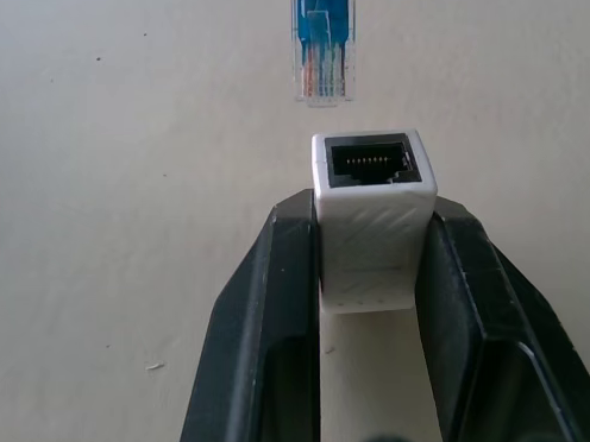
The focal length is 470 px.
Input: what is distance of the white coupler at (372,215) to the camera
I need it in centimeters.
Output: 8.0cm
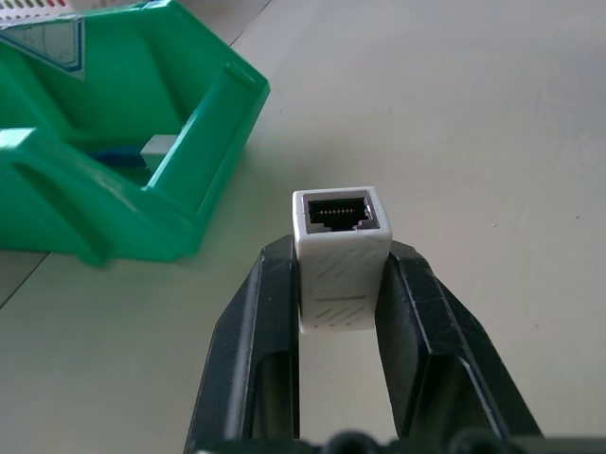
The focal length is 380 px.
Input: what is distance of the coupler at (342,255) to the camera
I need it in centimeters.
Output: 8.0cm
